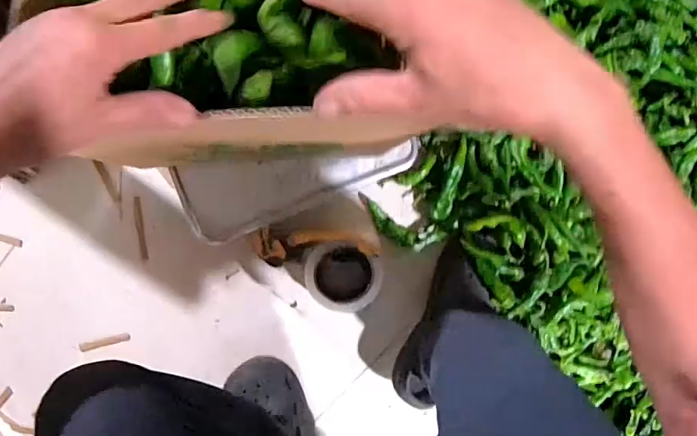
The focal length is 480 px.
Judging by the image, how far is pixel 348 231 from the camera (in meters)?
0.627

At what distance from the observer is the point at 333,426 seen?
68.1 centimetres

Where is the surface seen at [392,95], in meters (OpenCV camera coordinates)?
(0.022, -0.063, 0.239)

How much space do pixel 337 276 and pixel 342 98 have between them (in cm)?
40.3

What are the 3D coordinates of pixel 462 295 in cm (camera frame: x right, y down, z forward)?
(15.9, 10.5, 64.6)

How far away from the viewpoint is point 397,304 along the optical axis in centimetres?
67.7

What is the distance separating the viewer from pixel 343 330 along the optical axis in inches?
26.54

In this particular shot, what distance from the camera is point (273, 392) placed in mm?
627

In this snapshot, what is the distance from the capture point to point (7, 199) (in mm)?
609

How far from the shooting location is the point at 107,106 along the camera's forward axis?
0.221 meters

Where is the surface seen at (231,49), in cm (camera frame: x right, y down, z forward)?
(-6.9, -10.3, 27.1)

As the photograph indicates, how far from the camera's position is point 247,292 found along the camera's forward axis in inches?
25.92

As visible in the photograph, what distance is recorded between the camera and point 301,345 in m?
0.669
